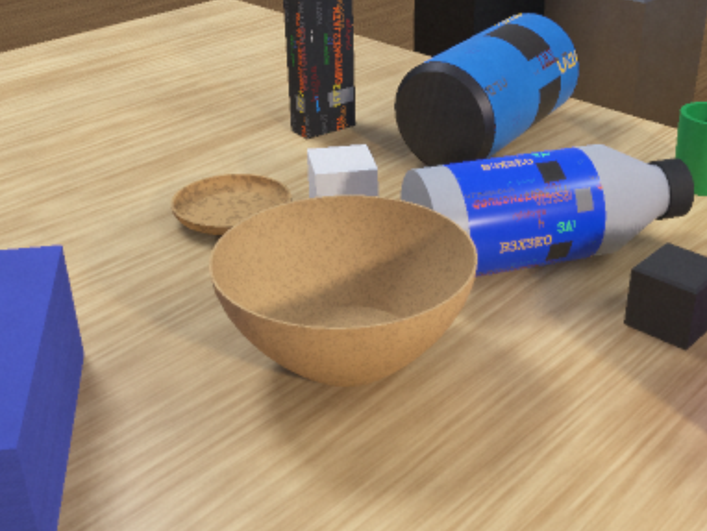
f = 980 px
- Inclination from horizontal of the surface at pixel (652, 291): 90°
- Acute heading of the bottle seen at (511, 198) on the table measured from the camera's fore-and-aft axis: 75°
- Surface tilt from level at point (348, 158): 0°
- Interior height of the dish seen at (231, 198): 0.8 centimeters
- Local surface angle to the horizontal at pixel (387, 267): 54°
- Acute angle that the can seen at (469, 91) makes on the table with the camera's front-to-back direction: 36°
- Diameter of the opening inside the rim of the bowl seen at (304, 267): 10.3 centimeters
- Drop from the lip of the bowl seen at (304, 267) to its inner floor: 4.2 centimeters
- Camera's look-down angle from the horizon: 30°
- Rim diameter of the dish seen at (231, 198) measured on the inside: 5.9 centimeters
